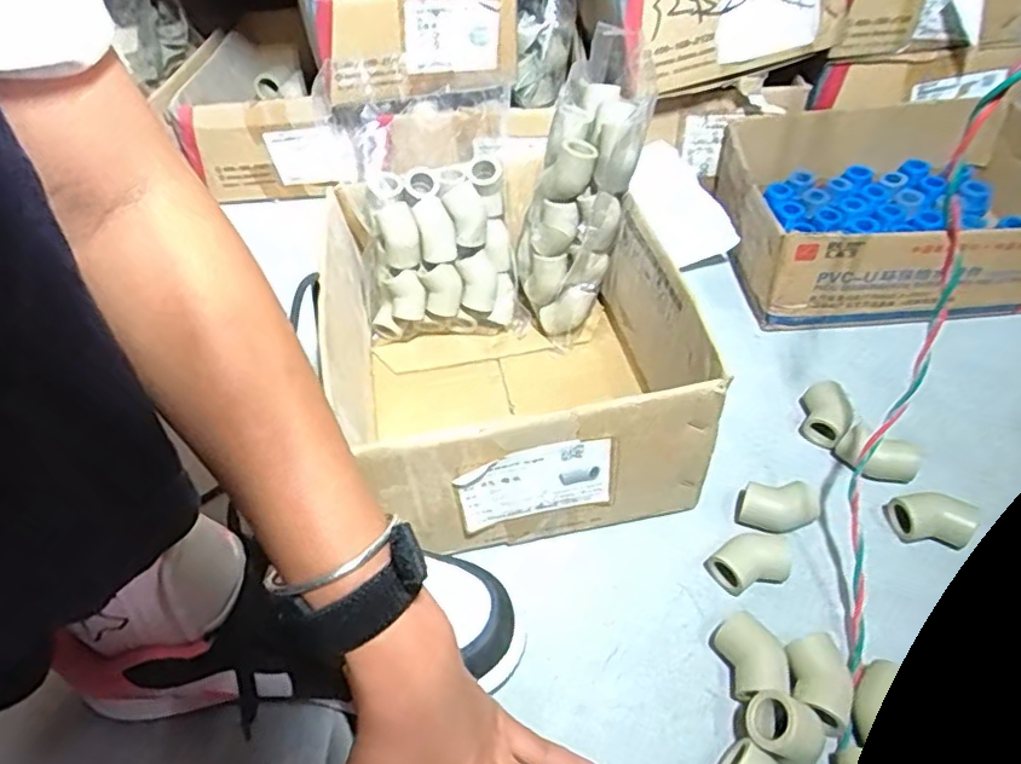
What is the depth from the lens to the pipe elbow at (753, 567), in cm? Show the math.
Edge pixels: (704, 563), (792, 563)
Real size across the view ≈ 5.5 cm
Size in the image = 792 − 704 = 88 px
Focal length ≈ 680 px
Depth = focal length × real size ÷ size in the image = 680 × 5.5 ÷ 88 = 42.5 cm
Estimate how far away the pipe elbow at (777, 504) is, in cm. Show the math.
Edge pixels: (735, 510), (819, 507)
Real size across the view ≈ 5.6 cm
Size in the image = √((819 − 735)² + (510 − 507)²) = 84 px
Depth = focal length × real size ÷ size in the image = 680 × 5.6 ÷ 84 = 45.3 cm
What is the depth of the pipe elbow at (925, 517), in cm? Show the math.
Edge pixels: (883, 510), (979, 523)
Real size across the view ≈ 6.2 cm
Size in the image = √((979 − 883)² + (523 − 510)²) = 97 px
Depth = focal length × real size ÷ size in the image = 680 × 6.2 ÷ 97 = 43.5 cm
